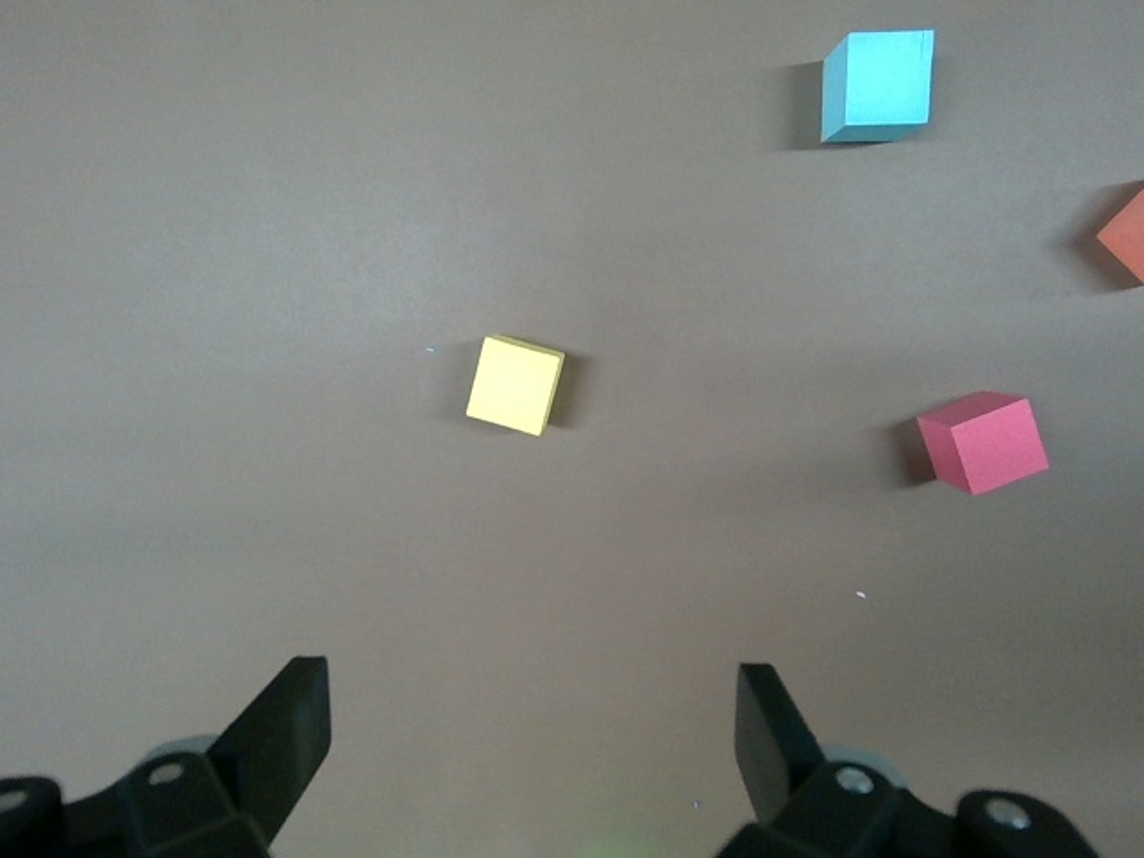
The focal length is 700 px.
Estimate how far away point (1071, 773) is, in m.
0.634
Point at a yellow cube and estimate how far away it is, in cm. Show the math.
Pixel: (519, 374)
Edge pixels: (503, 425), (525, 344)
Span in pixels = √((525 - 503)² + (425 - 344)²) = 84 px
Real span ≈ 6.5 cm
Distance = focal length × real span / span in pixels = 700 × 6.5 / 84 = 54.2 cm
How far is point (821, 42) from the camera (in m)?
0.535
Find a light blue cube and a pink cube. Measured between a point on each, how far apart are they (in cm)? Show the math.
Light blue cube: pixel (880, 72), depth ≈ 48.3 cm
Pink cube: pixel (984, 438), depth ≈ 52.6 cm
Gap across the image ≈ 27.6 cm
Depth gap = 52.6 - 48.3 = 4.3 cm
Total distance = √(gap across the image² + depth gap²) = √(27.6² + 4.3²) = 27.9 cm
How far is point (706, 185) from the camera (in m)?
0.559
